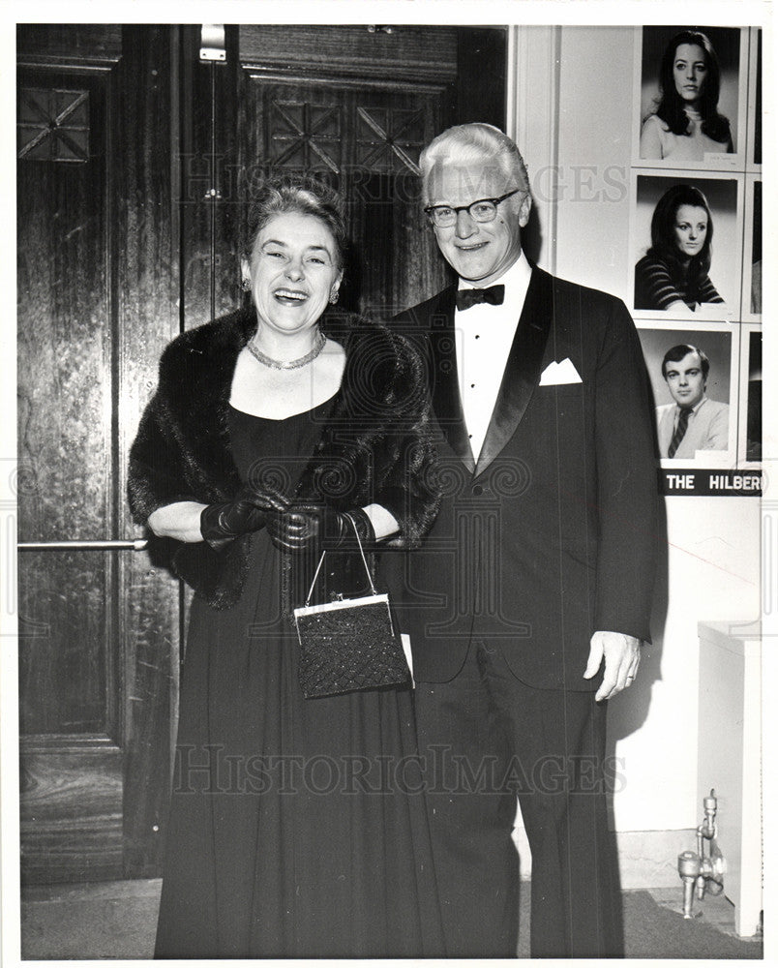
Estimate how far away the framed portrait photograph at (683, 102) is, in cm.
216.4
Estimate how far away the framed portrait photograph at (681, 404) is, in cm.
225.2
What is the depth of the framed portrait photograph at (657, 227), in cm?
220.9
